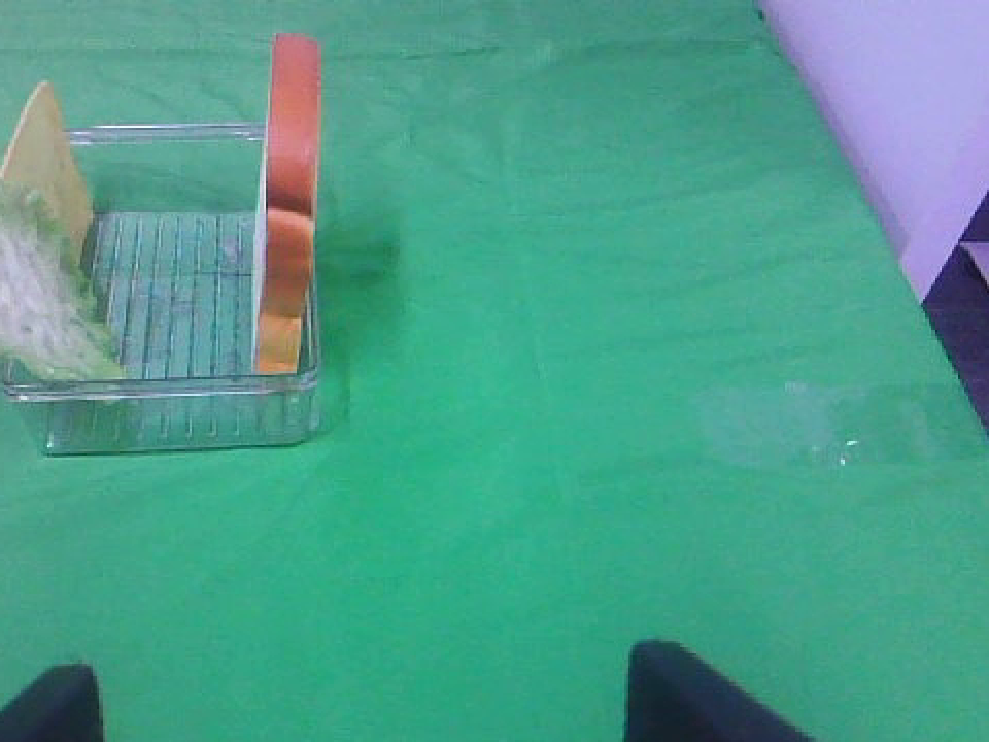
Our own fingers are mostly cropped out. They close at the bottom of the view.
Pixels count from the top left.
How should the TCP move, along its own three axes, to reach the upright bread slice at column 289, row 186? Left: 17 millimeters, up: 27 millimeters and forward: 315 millimeters
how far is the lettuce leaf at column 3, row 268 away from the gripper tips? 379 millimeters
